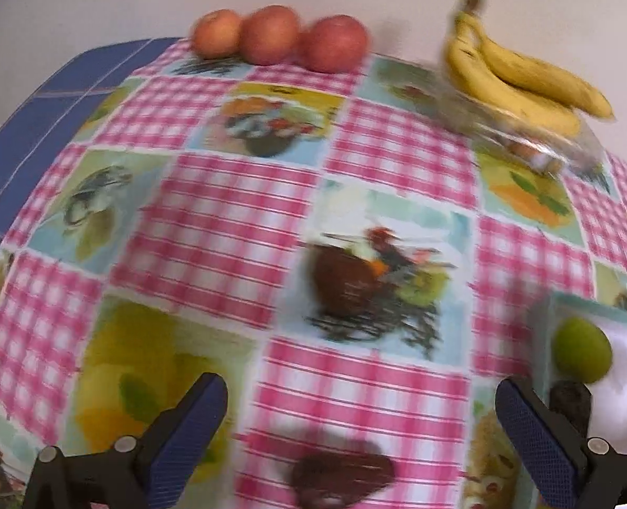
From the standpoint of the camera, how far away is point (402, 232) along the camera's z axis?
0.216 m

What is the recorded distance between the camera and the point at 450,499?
130mm

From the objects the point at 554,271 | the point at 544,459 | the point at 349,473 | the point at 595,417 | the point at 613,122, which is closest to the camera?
the point at 544,459

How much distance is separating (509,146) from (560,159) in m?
0.058

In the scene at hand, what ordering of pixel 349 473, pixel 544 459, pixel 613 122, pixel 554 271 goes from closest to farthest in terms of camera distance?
pixel 544 459 → pixel 349 473 → pixel 554 271 → pixel 613 122

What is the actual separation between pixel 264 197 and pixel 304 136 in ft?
0.232

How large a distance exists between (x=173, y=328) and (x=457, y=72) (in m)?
0.289

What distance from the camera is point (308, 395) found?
16.3 centimetres

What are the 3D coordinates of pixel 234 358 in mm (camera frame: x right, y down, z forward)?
(-46, 57, 172)

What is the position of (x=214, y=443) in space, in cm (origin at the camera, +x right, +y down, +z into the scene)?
(-5.7, 9.9, 14.7)

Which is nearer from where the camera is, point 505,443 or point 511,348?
point 505,443

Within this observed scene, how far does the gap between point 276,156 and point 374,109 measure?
0.385 ft

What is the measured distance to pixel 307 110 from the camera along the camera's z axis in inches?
11.02

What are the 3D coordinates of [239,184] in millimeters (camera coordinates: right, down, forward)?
(-55, -52, 233)

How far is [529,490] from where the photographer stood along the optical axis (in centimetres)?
10.9

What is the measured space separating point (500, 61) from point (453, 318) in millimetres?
246

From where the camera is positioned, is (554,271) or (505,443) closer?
(505,443)

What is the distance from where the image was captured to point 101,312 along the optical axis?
0.180 m

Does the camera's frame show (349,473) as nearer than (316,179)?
Yes

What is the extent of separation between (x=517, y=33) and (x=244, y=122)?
1.123 ft

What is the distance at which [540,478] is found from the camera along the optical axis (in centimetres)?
5.7

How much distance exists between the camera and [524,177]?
25.8 cm

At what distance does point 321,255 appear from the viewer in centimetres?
18.5
